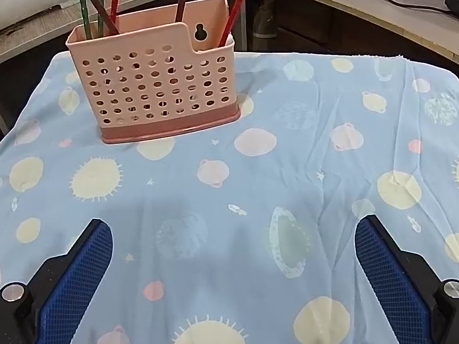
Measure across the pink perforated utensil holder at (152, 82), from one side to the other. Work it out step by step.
Real span ≈ 15.8 cm
Opposite edges: (144, 10), (169, 135)
Span in pixels = √((169 - 144)² + (135 - 10)²) = 127 px
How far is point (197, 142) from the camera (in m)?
0.393
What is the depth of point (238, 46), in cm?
102.7
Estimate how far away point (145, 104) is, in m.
0.381
